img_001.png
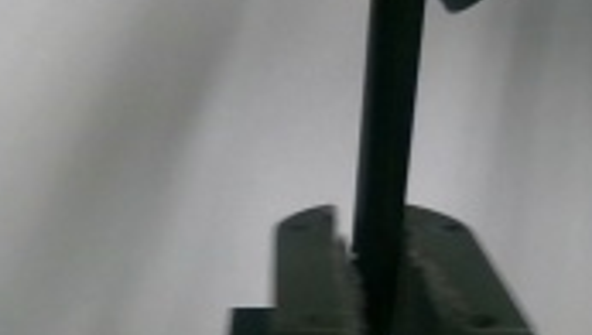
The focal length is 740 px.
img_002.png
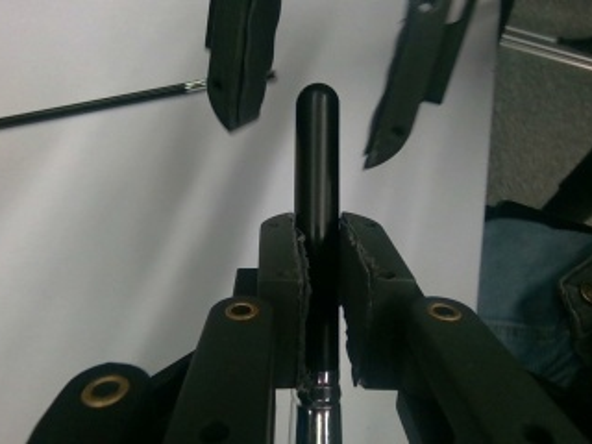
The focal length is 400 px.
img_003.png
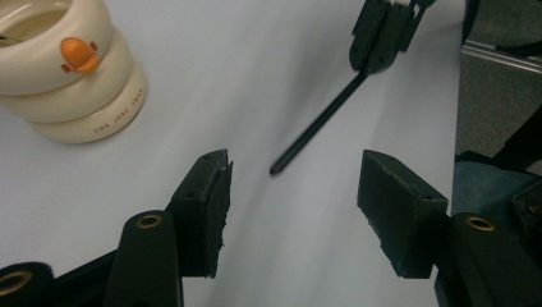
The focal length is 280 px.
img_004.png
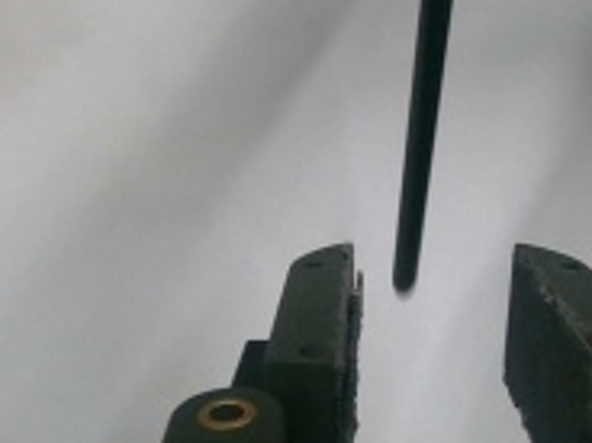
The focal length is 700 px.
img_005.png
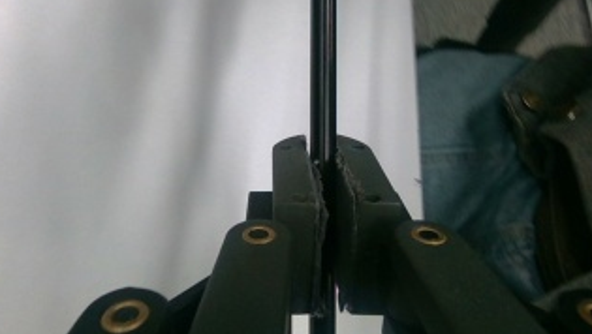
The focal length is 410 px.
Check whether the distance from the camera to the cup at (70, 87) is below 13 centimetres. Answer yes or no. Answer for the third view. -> No
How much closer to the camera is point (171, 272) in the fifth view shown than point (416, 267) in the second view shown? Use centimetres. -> 5.1 centimetres
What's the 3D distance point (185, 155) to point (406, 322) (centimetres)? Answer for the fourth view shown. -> 8.7 centimetres
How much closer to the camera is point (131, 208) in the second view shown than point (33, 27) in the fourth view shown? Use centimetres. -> 4.1 centimetres
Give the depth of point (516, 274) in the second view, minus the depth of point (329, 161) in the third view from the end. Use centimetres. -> 7.0 centimetres
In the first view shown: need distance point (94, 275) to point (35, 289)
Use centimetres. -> 1.4 centimetres
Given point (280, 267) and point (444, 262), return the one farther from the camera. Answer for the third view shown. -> Point (280, 267)
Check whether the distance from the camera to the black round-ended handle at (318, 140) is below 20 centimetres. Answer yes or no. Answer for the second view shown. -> Yes
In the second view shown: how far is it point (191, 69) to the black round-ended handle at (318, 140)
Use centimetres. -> 19.2 centimetres
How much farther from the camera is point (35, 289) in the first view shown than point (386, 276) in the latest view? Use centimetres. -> 10.7 centimetres
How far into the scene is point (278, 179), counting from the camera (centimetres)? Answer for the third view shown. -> 22.6 centimetres
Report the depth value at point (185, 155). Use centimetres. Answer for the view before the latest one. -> 22.4 centimetres
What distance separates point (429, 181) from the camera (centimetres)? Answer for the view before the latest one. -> 20.9 centimetres
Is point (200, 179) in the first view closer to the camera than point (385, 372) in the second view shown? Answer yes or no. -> No
